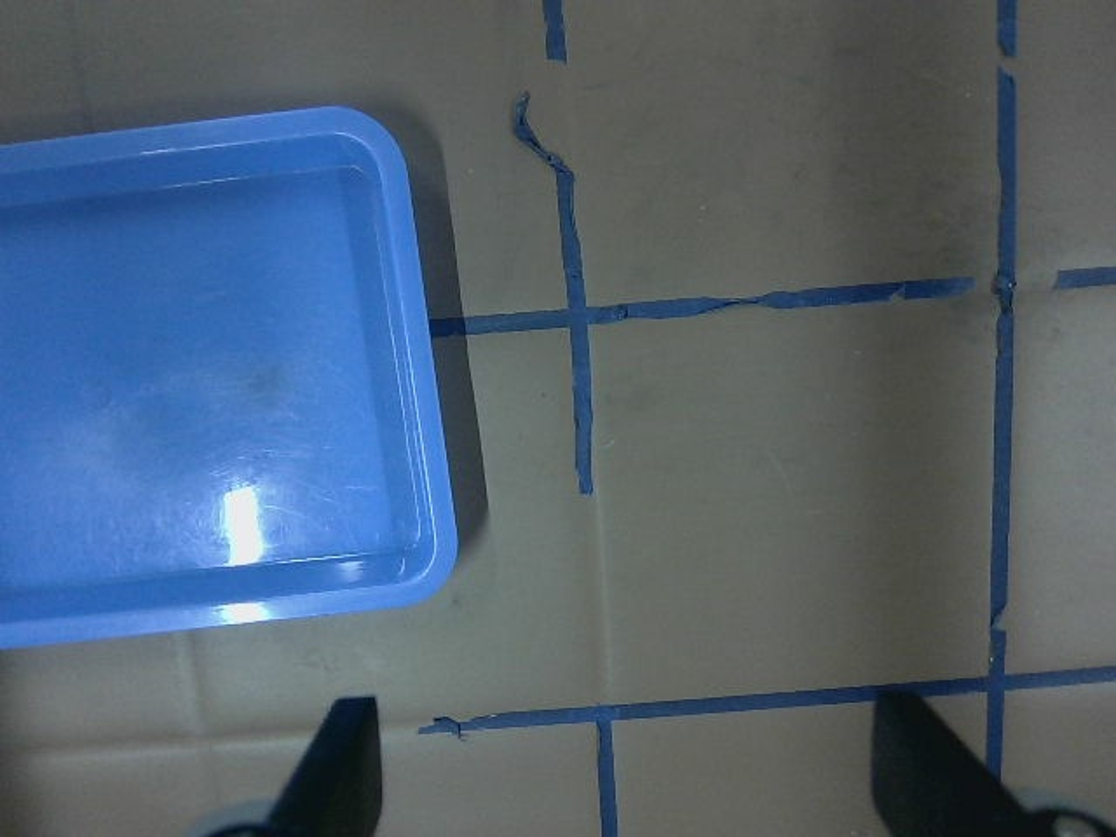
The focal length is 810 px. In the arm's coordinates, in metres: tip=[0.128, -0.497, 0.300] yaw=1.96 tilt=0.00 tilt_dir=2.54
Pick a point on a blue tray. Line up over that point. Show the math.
Blue tray: at (210, 347)
Spot straight below the gripper: (582, 460)
Offset right in the image ≈ -0.207 m
Offset up in the image ≈ 0.070 m
Image right, in the arm's axes = (cos(yaw), sin(yaw)) = (cos(1.96), sin(1.96)) = (-0.379, 0.925)
Image up, in the arm's axes = (-sin(yaw), cos(yaw)) = (-0.925, -0.379)
Move = offset right · image right + offset up · image up = -0.207 · (-0.379, 0.925) + 0.070 · (-0.925, -0.379) = (0.014, -0.218) m
Goal = tip + move = (0.128, -0.497) + (0.014, -0.218) = (0.142, -0.715) m
Length of the move = √(0.014² + (-0.218)²) = 0.218 m
Lined up before moving (within 0.02 m)? 0.218 ≥ 0.02, so no
